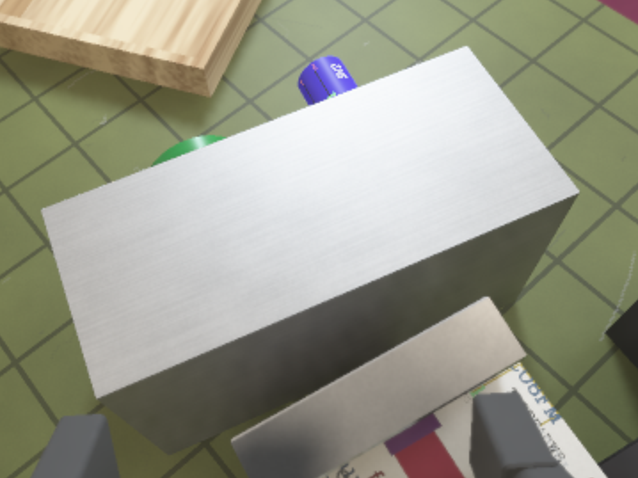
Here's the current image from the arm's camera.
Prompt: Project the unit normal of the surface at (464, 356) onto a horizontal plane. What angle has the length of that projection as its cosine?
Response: 79°

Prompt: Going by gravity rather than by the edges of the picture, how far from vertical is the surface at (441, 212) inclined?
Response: 90°

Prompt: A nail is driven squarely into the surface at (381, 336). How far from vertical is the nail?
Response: 90°

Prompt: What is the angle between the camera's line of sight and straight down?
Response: 29°

